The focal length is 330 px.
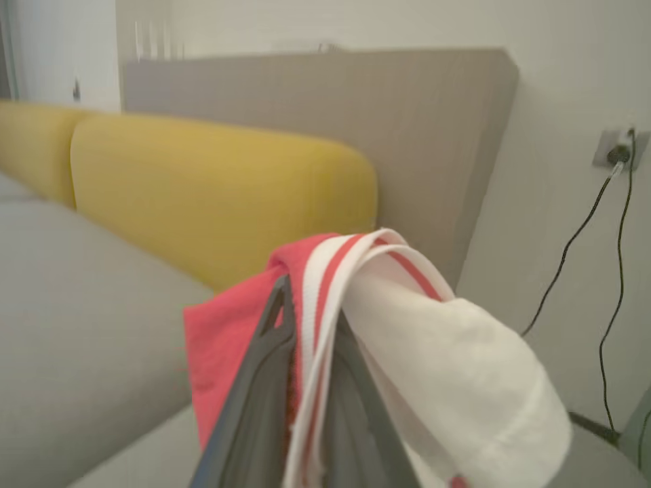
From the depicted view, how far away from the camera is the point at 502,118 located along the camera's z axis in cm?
80.5

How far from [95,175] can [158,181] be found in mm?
406

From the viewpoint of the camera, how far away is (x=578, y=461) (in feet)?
1.274

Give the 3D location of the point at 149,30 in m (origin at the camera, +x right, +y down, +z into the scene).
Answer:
(-0.772, -0.941, 1.406)

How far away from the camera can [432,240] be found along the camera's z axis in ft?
2.549

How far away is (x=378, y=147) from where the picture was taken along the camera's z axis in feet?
2.627

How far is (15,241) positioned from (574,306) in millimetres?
1392

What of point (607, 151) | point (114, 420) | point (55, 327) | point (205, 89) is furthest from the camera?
point (205, 89)

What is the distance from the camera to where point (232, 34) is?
136.8cm

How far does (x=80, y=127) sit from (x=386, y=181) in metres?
1.125

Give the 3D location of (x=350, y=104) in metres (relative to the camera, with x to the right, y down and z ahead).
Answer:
(0.059, -0.342, 0.826)

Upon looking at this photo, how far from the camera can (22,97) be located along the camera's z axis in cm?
220.3

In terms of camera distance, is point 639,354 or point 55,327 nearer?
point 55,327

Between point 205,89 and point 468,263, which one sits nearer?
point 468,263

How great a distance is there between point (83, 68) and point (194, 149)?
4.624 ft

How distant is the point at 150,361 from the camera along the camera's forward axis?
0.462 m

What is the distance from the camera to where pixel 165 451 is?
314 millimetres

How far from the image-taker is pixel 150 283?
653 millimetres

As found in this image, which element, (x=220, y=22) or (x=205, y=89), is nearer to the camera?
(x=205, y=89)

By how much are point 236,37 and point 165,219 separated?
948 mm

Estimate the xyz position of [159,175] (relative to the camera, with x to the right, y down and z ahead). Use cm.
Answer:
(-43.1, -17.8, 83.1)

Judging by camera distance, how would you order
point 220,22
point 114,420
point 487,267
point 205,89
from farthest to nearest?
1. point 220,22
2. point 205,89
3. point 487,267
4. point 114,420

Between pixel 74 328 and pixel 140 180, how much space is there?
1.759 ft
